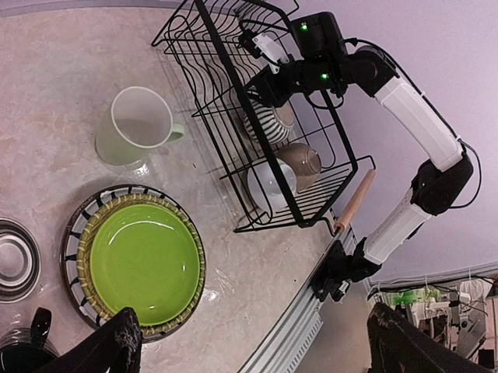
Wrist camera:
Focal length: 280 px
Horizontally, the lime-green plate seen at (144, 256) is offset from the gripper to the left.
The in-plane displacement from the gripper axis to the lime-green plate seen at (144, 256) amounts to 13 cm left and 13 cm down.
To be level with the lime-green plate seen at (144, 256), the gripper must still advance 19 cm.
